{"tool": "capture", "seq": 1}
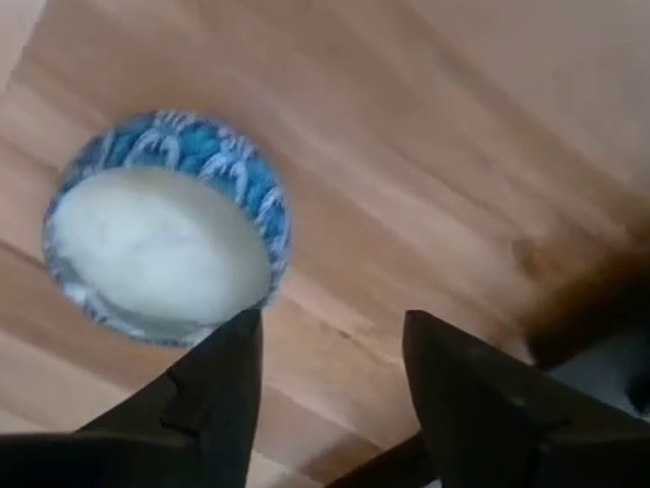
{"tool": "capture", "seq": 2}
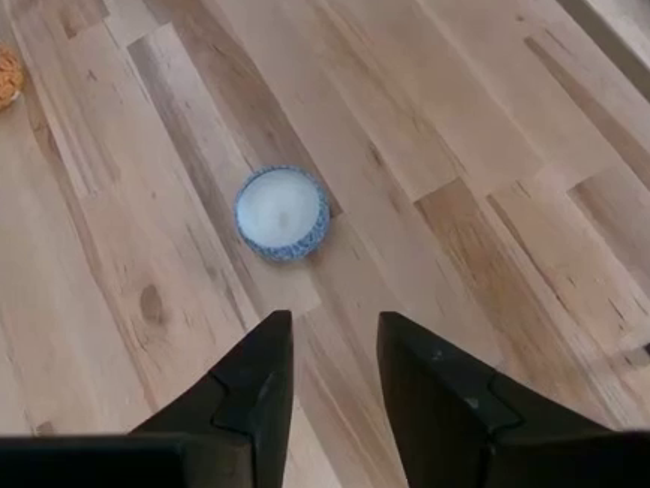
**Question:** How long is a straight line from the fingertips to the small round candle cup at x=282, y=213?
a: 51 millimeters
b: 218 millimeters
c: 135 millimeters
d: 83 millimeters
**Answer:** b

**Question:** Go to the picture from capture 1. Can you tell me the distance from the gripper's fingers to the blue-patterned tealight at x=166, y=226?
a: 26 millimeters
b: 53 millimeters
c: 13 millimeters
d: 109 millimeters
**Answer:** b

